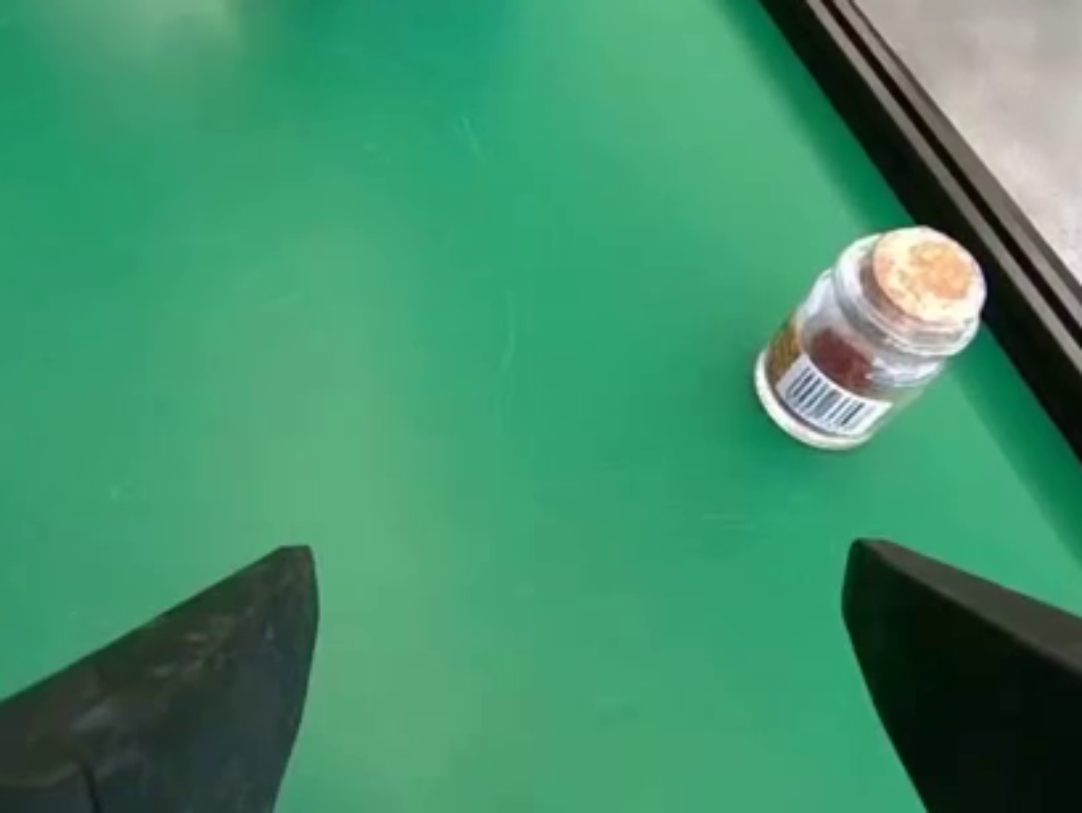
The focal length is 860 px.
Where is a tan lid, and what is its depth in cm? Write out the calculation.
Pixel: (929, 279)
Endpoints: (874, 276), (982, 276)
Span in pixels = 982 - 874 = 108 px
Actual span: about 2.7 cm
Distance from the camera = focal length * actual span / span in pixels = 860 * 2.7 / 108 = 21.5 cm
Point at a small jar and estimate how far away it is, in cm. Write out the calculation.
Pixel: (882, 324)
Endpoints: (784, 427), (955, 243)
Span in pixels = sqrt((955 - 784)^2 + (427 - 243)^2) = 251 px
Actual span: about 6.5 cm
Distance from the camera = focal length * actual span / span in pixels = 860 * 6.5 / 251 = 22.3 cm
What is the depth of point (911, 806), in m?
0.207
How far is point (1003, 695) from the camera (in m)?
0.077
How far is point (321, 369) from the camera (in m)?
0.239
